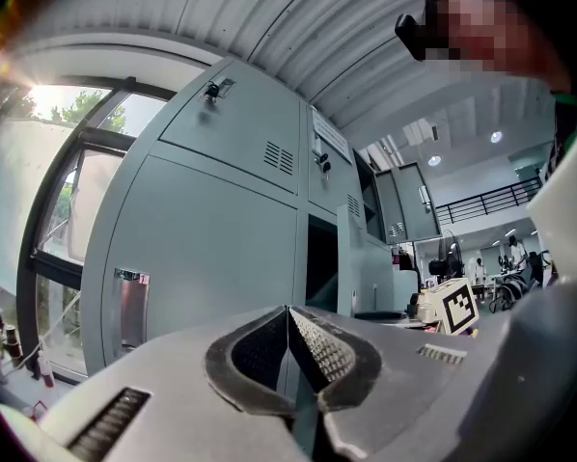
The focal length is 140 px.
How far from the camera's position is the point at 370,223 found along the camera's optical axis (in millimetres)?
746

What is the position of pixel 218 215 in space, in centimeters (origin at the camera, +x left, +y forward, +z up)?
(9.6, 18.8, 2.2)

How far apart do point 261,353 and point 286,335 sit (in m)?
0.036

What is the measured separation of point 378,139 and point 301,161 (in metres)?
1.608

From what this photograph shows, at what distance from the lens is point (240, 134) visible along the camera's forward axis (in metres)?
0.239

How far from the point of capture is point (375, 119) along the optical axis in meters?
1.152

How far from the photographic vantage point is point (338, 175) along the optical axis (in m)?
0.432

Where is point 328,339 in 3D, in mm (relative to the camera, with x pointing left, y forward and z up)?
(-22, 66, -59)

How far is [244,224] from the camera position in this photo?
0.209 meters

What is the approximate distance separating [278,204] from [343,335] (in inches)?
8.79

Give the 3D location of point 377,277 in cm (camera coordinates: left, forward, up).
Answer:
(-32.3, 46.7, -16.5)

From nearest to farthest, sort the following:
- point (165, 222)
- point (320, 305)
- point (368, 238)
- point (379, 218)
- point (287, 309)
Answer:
point (287, 309), point (165, 222), point (320, 305), point (368, 238), point (379, 218)

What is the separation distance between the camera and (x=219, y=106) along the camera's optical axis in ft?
0.727

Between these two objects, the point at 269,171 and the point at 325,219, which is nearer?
the point at 269,171

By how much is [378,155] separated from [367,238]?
4.928 meters

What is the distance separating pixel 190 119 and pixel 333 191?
362 millimetres

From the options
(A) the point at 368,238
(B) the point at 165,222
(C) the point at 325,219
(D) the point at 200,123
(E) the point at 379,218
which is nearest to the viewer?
(B) the point at 165,222

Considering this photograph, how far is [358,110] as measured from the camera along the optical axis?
1.259m

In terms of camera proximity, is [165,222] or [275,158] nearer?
[165,222]

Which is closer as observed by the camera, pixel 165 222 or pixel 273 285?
pixel 165 222

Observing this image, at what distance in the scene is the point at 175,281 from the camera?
0.450 ft

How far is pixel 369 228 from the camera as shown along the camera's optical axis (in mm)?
745

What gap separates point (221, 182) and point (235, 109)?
0.188 m
